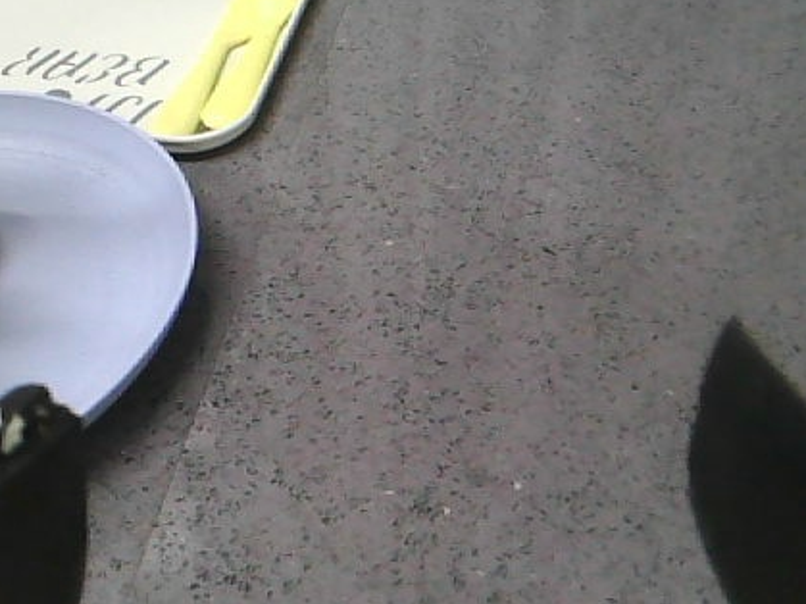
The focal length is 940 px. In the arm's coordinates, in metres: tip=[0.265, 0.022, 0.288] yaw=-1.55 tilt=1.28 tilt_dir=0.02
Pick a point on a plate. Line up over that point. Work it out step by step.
Plate: pixel (66, 302)
Going straight down, the gripper lands: below the picture
Offset right in the picture ≈ -0.127 m
Offset up in the picture ≈ 0.197 m
Picture right, in the arm's axes = (cos(yaw), sin(yaw)) = (cos(-1.55), sin(-1.55)) = (0.021, -1.000)
Picture up, in the arm's axes = (-sin(yaw), cos(yaw)) = (1.000, 0.021)
Move = offset right * picture right + offset up * picture up = -0.127 * (0.021, -1.000) + 0.197 * (1.000, 0.021) = (0.194, 0.131) m
Target = tip + move = (0.265, 0.022) + (0.194, 0.131) = (0.459, 0.153) m
Length of the move = sqrt(0.194^2 + 0.131^2) = 0.234 m
Already lined up (within 0.02 m)? 0.234 >= 0.02, so no
